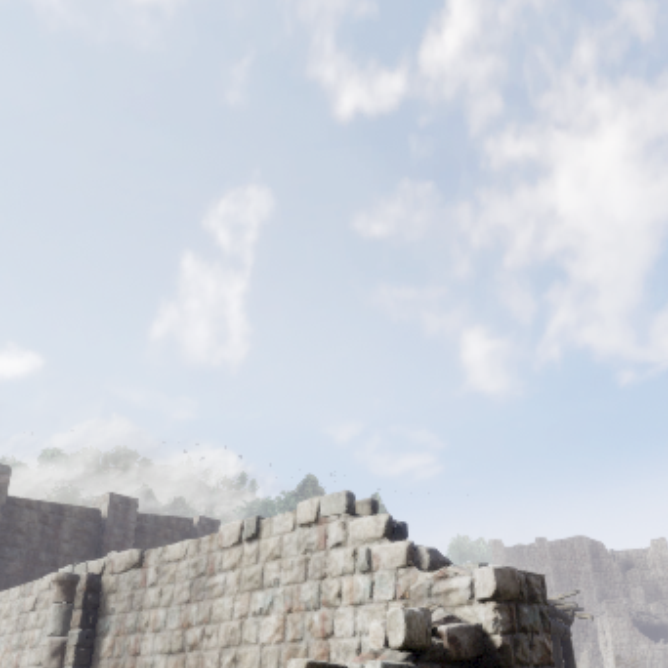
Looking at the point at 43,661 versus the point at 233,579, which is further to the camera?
the point at 43,661

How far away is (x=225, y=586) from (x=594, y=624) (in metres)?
64.5

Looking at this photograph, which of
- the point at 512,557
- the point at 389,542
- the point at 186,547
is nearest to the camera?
the point at 389,542

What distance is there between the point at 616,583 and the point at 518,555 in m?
10.8

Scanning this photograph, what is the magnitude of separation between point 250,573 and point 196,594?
1.52 meters

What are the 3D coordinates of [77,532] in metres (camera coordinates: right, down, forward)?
(-9.67, 7.97, 23.95)

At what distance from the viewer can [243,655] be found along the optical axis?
9.50 m

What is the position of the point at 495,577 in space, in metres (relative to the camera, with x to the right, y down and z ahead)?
(1.89, 2.94, 6.84)

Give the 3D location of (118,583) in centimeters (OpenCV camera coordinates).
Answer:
(-443, 539, 1285)

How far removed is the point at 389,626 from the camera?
6.01 meters

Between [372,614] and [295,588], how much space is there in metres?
1.58

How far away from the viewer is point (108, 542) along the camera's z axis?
24.3m

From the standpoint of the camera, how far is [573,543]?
66.0 metres

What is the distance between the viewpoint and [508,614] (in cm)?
678

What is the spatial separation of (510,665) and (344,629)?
8.82 ft

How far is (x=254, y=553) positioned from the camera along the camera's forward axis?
1027cm

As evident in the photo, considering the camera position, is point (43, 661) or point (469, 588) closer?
point (469, 588)

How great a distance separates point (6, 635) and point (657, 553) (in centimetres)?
7221

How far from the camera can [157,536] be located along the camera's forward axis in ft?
86.2

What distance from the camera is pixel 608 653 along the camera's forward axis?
175 feet

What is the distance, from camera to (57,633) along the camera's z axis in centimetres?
1269

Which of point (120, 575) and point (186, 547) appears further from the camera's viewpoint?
point (120, 575)

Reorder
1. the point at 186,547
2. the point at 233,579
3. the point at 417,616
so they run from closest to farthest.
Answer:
the point at 417,616
the point at 233,579
the point at 186,547
